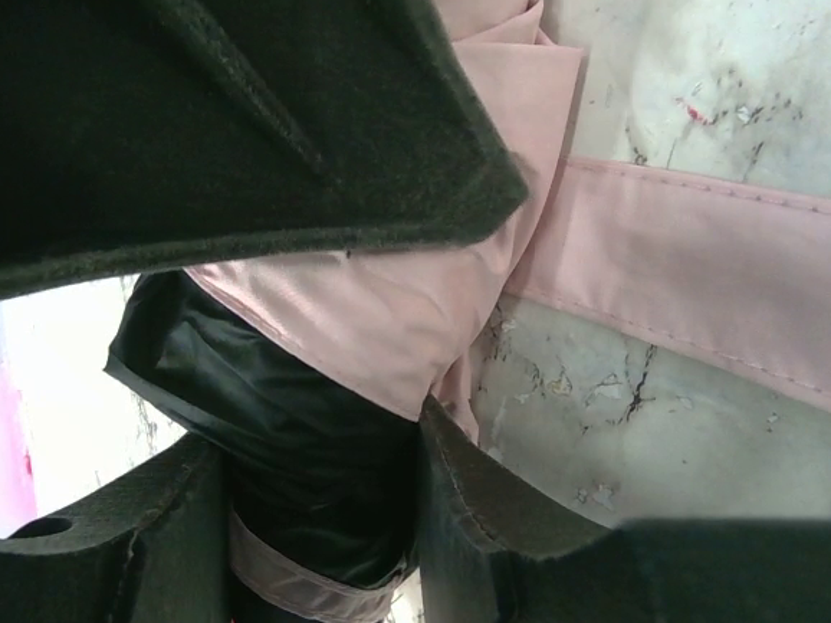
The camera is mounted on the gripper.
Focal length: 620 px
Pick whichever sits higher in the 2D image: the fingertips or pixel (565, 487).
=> The fingertips.
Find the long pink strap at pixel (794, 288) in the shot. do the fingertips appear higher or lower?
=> Lower.
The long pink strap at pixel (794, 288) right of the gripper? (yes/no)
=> Yes.
